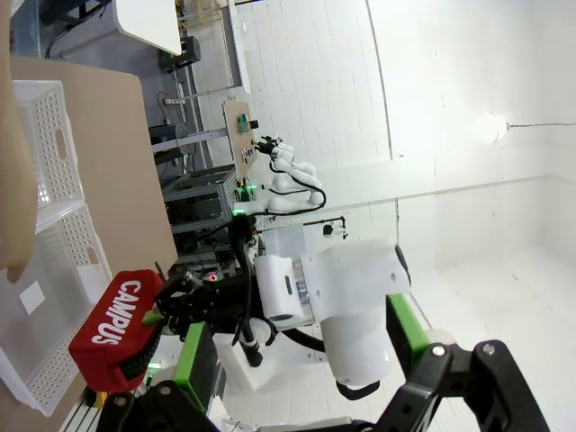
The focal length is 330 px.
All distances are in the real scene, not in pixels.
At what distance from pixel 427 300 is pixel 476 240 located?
1.246 metres

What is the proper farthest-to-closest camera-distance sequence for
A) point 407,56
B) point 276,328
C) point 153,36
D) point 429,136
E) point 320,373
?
1. point 429,136
2. point 407,56
3. point 320,373
4. point 153,36
5. point 276,328

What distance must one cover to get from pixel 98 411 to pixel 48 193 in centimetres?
54.1

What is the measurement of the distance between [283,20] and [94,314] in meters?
4.168

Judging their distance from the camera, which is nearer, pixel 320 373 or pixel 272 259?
pixel 272 259

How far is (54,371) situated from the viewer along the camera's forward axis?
364 mm

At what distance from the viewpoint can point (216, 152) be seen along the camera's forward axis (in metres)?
4.105

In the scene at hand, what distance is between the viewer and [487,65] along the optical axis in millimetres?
3432

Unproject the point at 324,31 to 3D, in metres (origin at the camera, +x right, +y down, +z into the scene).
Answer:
(0.446, -2.372, 3.593)

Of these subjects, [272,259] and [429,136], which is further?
[429,136]

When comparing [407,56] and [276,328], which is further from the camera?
[407,56]

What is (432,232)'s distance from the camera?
4342 mm

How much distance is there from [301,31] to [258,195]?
2.150 metres

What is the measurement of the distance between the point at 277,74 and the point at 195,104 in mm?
1107

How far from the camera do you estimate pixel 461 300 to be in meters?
3.707

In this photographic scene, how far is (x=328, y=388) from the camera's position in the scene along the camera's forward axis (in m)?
2.918

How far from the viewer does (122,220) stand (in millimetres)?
720

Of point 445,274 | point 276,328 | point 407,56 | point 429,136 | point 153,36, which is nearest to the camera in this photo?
point 276,328

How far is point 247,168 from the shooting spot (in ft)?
8.668

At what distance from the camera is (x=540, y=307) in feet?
9.891

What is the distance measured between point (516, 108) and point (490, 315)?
2.799 metres

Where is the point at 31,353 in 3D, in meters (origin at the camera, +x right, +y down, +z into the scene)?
(-0.392, 0.201, 0.355)

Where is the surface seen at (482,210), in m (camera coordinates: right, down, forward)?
(2.776, -0.158, 4.113)
